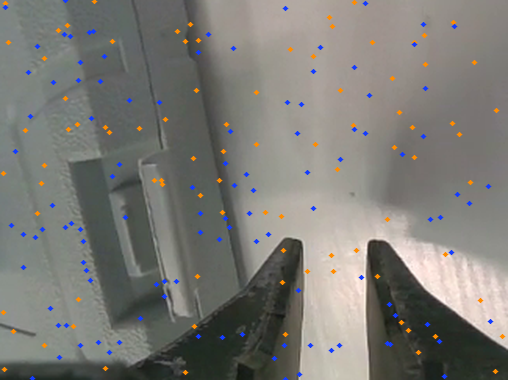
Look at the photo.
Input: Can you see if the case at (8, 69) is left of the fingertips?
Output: Yes.
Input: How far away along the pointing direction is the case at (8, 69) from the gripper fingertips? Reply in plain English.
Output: 3.1 centimeters from the fingertips.
